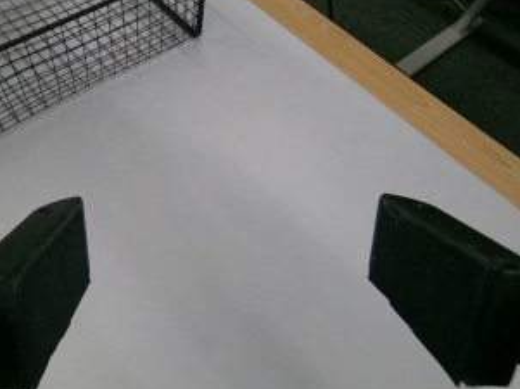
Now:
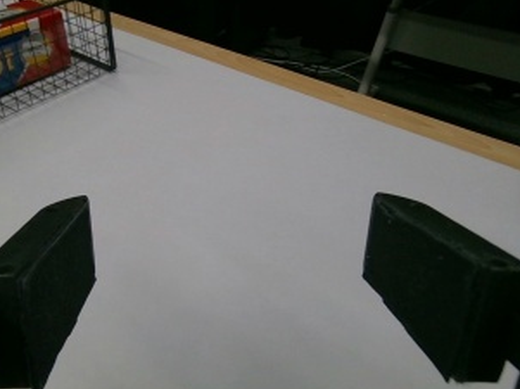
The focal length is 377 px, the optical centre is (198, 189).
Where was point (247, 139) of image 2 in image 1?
[315, 157]
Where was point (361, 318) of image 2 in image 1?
[365, 371]
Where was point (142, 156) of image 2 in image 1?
[212, 160]
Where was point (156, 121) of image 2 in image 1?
[230, 117]
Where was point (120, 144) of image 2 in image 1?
[192, 140]
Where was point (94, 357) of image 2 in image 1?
[151, 356]
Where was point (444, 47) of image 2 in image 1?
out of view
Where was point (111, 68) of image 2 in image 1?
[196, 33]
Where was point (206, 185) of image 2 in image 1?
[265, 207]
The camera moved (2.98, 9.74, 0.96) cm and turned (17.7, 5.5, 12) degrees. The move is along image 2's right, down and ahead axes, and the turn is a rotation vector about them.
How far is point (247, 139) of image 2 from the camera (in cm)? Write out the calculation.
In image 1: (315, 157)
Lens distortion: small
Without the rotation = (315, 157) rotated by (-17.7, -5.5, -12) degrees = (281, 254)
Parallax in y = 254 - 139 = 115 px
Pixels from centre = 254 - 189 = 65 px
Depth = (focal length * move down - pixels from centre * move ahead) / parallax = (377 * 9.74 - 65 * 0.96) / 115 = (3671.98 - 62.4) / 115 = 3609.58 / 115 = 31.4 cm
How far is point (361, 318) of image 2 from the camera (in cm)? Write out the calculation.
In image 1: (365, 371)
Lens distortion: small
Without the rotation = (365, 371) rotated by (-17.7, -5.5, -12) degrees = (406, 485)
Parallax in y = 485 - 318 = 167 px
Pixels from centre = 485 - 189 = 296 px
Depth = (focal length * move down - pixels from centre * move ahead) / parallax = (377 * 9.74 - 296 * 0.96) / 167 = (3671.98 - 284.16) / 167 = 3387.82 / 167 = 20.3 cm
